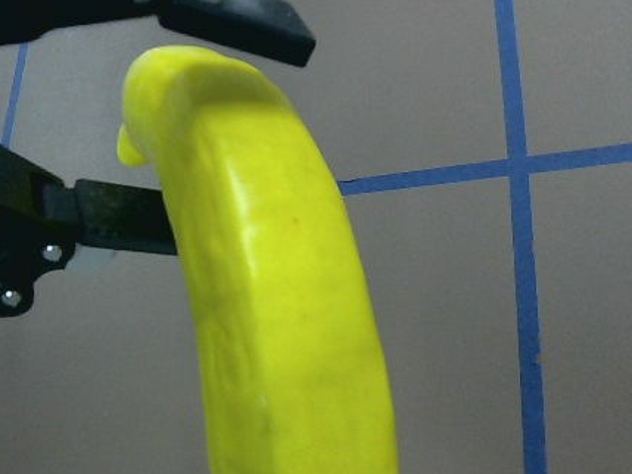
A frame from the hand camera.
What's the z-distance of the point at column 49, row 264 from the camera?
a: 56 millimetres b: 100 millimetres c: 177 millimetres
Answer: c: 177 millimetres
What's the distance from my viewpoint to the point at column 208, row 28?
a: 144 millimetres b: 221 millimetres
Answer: a: 144 millimetres
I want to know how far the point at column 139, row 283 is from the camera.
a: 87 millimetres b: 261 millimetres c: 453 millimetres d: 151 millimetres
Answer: c: 453 millimetres
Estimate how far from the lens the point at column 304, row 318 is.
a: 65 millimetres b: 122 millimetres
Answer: b: 122 millimetres
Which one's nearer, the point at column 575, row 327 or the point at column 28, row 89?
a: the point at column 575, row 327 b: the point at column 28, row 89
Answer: a: the point at column 575, row 327
